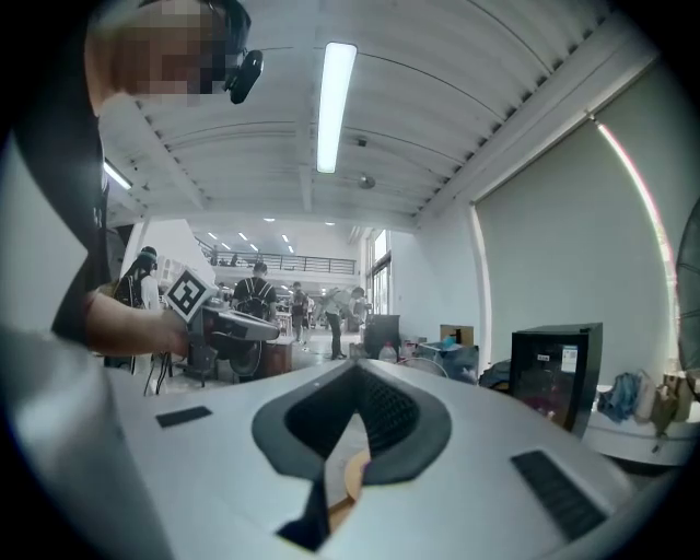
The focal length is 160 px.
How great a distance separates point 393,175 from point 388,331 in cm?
250.6

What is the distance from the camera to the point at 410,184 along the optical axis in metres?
2.140

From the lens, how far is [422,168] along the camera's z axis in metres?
1.830

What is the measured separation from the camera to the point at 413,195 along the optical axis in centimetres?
237.3

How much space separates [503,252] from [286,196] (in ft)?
10.159

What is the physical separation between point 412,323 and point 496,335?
63.79 inches

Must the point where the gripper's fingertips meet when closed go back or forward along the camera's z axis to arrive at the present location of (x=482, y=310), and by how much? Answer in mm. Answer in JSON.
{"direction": "forward", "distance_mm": 1466}

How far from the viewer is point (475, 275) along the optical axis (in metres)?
1.678

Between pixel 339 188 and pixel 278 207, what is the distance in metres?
1.052

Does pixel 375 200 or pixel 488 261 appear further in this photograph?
pixel 375 200

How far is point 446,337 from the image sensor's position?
72.70 inches

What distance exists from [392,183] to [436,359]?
90.15 inches

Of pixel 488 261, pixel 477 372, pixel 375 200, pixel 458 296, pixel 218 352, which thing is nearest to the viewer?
pixel 218 352

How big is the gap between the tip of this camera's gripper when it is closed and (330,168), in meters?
1.847

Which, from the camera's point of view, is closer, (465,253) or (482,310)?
(482,310)

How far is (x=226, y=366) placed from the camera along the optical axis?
1.935 meters

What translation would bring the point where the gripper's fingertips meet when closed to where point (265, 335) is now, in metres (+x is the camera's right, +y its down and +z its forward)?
(-0.139, 0.039, 0.128)

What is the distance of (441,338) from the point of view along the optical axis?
2.123m

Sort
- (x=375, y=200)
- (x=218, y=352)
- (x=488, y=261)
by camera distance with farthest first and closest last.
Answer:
(x=375, y=200) > (x=488, y=261) > (x=218, y=352)

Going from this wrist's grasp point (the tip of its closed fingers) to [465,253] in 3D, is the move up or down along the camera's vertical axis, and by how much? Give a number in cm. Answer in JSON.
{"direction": "up", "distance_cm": 36.0}

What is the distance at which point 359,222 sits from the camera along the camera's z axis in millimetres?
2726

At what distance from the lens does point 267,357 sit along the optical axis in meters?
1.754

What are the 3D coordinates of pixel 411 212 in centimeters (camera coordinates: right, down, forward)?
(103.1, -120.7, 285.9)

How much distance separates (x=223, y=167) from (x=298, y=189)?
1.118m

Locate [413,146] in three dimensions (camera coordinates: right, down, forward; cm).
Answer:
(64.6, -147.8, 149.8)

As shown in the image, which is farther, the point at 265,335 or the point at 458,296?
the point at 458,296

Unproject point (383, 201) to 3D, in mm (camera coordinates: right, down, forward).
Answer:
(448, -1261, 2573)
